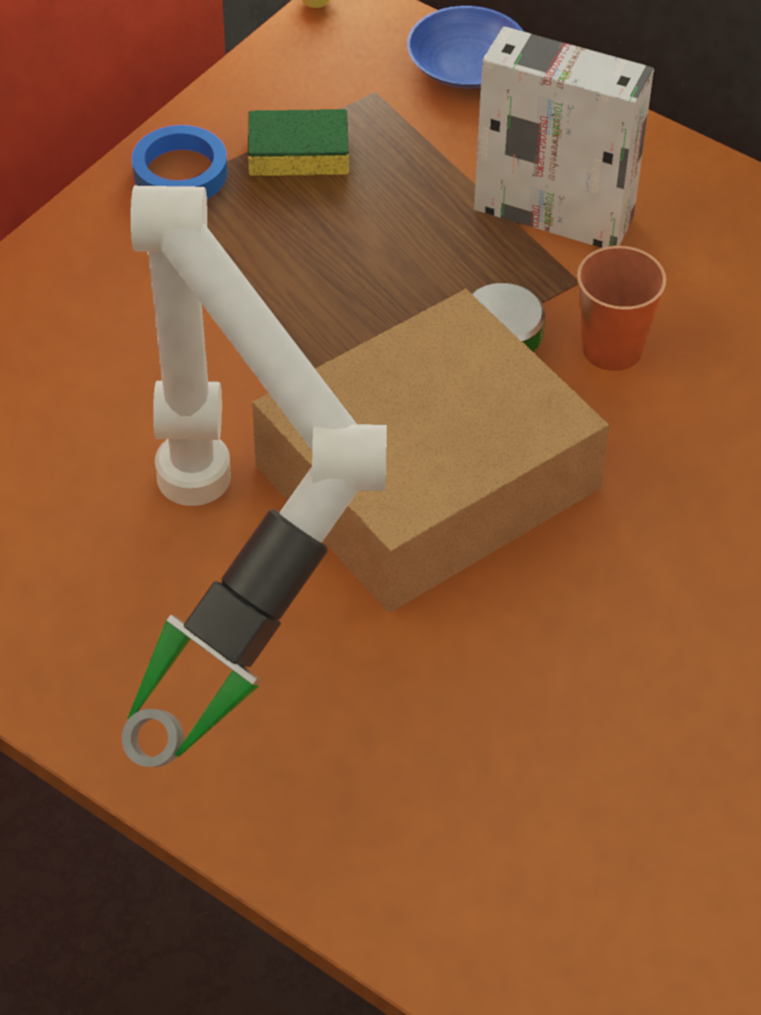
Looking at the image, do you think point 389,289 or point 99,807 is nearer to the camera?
point 99,807

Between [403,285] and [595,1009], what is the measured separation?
0.838 meters

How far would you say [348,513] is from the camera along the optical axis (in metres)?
2.017

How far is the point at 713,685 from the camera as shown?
2002mm

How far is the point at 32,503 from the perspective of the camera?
2129 millimetres

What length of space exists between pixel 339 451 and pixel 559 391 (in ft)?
1.271

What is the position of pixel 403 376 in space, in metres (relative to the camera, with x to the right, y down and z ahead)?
(0.022, -0.126, 2.107)

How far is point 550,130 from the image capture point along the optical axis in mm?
2259

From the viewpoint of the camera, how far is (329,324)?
2279 millimetres

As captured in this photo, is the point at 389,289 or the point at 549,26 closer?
the point at 389,289

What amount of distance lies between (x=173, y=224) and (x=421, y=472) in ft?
1.151

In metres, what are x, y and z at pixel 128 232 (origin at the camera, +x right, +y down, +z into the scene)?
(-0.271, -0.295, 2.364)

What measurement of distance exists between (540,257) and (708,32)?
1.532 ft

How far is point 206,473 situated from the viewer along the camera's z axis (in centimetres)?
210.9

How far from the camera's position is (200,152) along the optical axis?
2.439 m

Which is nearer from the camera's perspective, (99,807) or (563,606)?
(99,807)

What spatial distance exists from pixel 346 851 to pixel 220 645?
24.0 cm

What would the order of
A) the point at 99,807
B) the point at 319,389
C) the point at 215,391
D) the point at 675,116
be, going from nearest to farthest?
the point at 319,389 < the point at 99,807 < the point at 215,391 < the point at 675,116

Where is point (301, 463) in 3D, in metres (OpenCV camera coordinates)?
(-0.074, -0.041, 2.054)

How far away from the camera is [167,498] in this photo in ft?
6.982

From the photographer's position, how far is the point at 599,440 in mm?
2081

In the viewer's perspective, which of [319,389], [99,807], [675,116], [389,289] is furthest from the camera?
[675,116]

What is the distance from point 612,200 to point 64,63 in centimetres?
74.1
